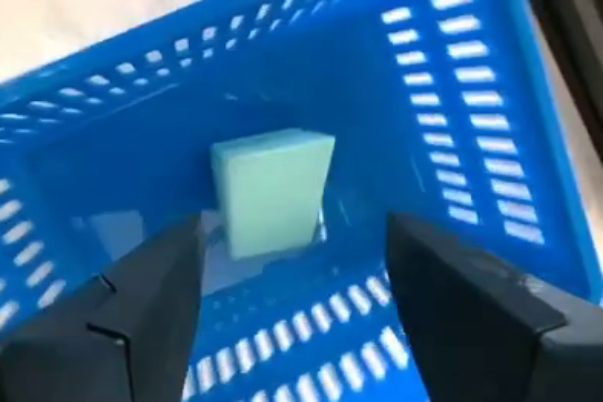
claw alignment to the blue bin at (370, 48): 2.8 cm right, 2.9 cm up
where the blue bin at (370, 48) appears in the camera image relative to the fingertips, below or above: above
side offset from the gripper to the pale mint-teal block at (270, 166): 0.7 cm left
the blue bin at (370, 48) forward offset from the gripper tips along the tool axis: 7.9 cm
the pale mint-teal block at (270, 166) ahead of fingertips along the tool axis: 4.1 cm
